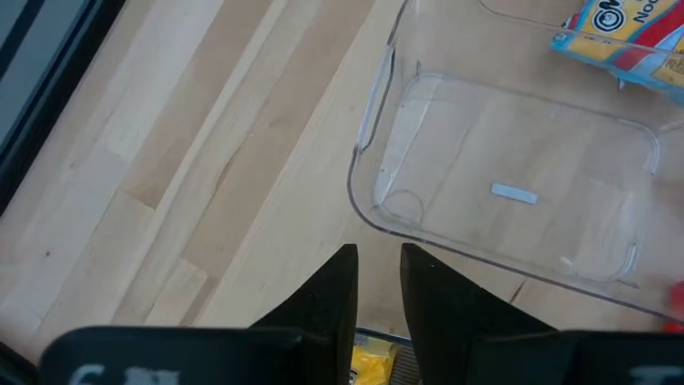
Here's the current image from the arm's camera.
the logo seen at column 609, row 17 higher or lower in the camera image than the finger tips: Higher.
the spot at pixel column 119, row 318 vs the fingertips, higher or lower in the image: Lower.
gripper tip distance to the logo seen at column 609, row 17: 0.312 meters.
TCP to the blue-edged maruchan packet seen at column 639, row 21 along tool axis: 0.207 meters.
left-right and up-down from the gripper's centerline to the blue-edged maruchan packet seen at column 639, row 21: Right 0.223 meters, up 0.092 meters.
